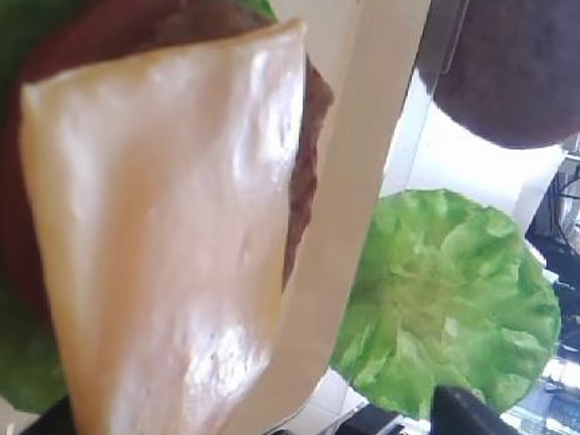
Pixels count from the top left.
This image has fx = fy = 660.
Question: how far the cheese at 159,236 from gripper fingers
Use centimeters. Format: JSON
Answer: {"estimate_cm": 4.1}

